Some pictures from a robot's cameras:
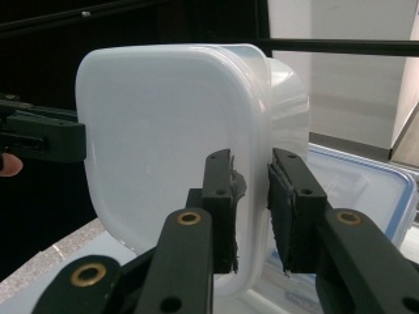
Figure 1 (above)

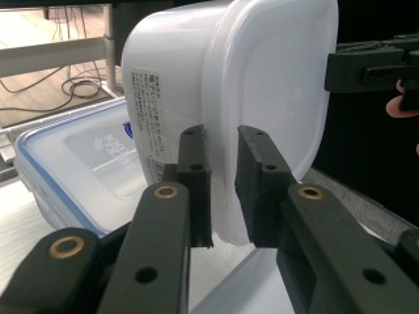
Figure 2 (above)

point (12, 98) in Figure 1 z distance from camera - 19.7 cm
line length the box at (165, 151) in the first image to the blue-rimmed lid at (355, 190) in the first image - 14.9 cm
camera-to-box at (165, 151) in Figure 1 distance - 15.0 cm
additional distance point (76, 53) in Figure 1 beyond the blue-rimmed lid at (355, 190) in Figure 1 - 88.6 cm
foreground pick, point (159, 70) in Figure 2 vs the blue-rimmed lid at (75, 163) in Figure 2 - point (159, 70) in Figure 2
